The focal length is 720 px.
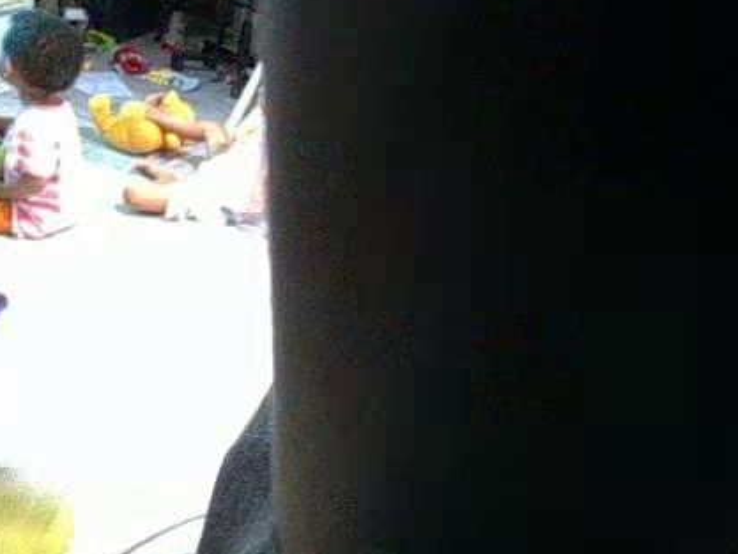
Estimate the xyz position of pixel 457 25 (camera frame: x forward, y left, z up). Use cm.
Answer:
(6.2, -0.8, 2.2)

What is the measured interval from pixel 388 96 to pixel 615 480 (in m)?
0.040

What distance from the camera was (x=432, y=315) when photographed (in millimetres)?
67

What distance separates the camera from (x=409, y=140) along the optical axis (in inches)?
2.48

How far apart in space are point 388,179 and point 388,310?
0.49 inches

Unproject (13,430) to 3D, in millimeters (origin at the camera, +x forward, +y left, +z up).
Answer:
(1087, 541, -234)

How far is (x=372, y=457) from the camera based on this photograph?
0.069 meters

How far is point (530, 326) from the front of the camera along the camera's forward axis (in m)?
0.065

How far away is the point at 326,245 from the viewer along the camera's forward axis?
0.214ft

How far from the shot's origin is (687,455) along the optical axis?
0.212ft

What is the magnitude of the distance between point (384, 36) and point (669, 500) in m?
0.049

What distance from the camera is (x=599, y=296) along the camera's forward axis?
0.214 ft

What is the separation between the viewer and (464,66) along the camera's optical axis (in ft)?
0.206

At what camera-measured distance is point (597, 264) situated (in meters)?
0.064

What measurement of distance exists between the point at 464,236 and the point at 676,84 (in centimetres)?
2.1

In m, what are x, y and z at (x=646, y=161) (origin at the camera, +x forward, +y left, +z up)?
(0.061, -0.023, 0.010)

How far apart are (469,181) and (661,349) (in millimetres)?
23
